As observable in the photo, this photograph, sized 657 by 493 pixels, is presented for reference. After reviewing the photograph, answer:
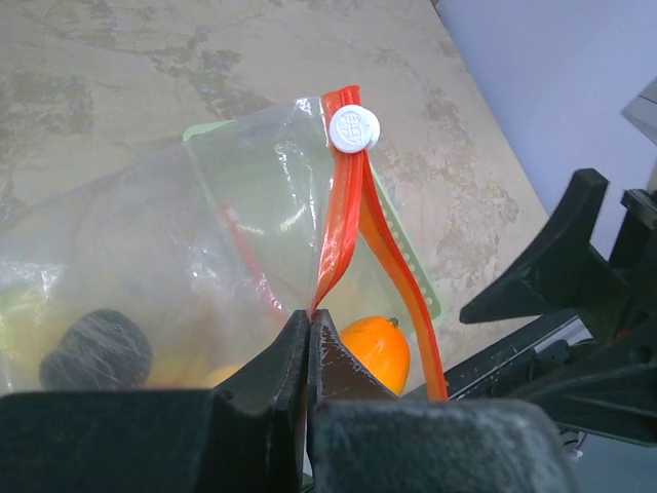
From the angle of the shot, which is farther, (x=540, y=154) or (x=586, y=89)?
(x=540, y=154)

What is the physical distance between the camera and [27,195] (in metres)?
0.389

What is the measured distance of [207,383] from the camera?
34.2cm

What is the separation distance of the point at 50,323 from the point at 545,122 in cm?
84.5

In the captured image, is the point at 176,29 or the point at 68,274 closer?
the point at 68,274

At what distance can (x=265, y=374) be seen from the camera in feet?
0.278

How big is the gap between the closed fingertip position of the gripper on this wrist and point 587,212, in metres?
0.179

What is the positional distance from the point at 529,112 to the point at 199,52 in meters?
0.627

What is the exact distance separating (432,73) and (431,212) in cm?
31.9

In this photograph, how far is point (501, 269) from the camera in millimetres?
654

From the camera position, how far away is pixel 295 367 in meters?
0.090

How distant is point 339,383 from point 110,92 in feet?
1.685

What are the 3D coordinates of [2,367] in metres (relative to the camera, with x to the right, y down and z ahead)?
(-0.271, 0.096, 0.323)

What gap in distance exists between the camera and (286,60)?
24.09 inches

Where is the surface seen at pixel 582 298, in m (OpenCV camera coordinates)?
(0.162, 0.032, 0.258)

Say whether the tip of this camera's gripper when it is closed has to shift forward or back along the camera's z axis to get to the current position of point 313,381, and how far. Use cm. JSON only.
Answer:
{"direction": "back", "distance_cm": 6.7}

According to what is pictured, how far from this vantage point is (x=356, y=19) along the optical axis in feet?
2.394

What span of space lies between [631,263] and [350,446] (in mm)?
258

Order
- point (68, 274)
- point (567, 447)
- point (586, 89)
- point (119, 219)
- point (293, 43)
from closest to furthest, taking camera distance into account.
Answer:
point (68, 274)
point (119, 219)
point (567, 447)
point (293, 43)
point (586, 89)

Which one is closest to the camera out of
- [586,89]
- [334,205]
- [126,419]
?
[126,419]

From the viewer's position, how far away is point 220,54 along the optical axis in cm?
56.0

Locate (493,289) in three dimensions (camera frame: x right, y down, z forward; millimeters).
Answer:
(105, 26, 261)

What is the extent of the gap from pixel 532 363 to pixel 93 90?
688mm

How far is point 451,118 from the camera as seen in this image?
743mm

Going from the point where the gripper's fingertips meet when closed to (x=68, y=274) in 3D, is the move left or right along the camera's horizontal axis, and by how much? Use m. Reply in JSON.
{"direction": "left", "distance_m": 0.243}

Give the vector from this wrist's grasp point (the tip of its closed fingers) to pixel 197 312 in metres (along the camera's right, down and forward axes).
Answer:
(-0.117, 0.033, 0.218)
